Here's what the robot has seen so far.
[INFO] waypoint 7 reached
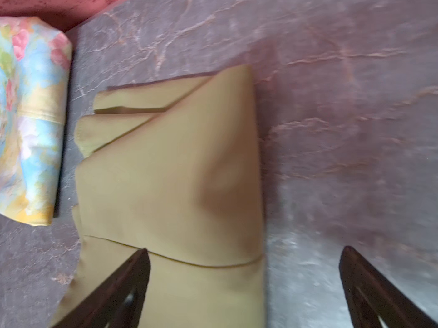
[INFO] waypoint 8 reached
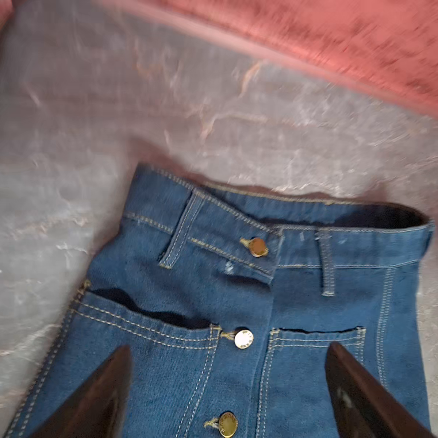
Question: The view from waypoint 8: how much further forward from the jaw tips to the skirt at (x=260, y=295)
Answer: About 11.2cm

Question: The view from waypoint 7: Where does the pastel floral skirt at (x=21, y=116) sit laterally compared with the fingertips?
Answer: Left by 26.9cm

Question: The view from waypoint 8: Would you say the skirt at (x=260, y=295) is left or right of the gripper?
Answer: Right

